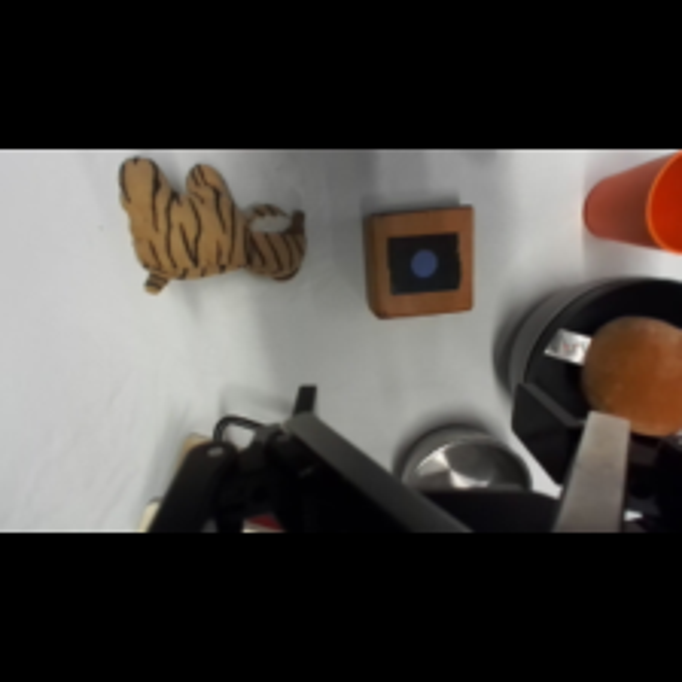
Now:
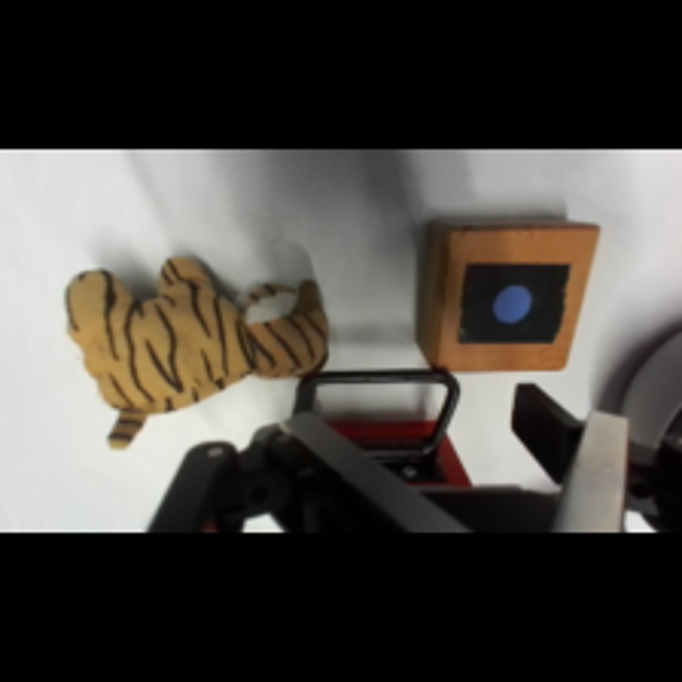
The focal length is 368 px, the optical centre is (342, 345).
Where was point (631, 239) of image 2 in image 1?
[523, 222]
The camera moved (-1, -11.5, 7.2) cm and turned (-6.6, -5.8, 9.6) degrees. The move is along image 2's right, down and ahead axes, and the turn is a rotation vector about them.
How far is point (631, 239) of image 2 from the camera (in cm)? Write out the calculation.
Same point in image 1: (523, 222)
Lens distortion: small
With the camera's turn undone = (523, 222) rotated by (6.6, 5.8, -9.6) degrees = (553, 128)
Disparity in y = 128 − 239 = -111 px
Pixels from centre = 128 − 345 = -217 px
Depth = (focal length × move down − pixels from centre × move ahead) / disparity = (368 × (-11.5) − (-217) × 7.2) / (-111) = (-4232 − (-1562.4)) / (-111) = -2669.6 / (-111) = 24.1 cm
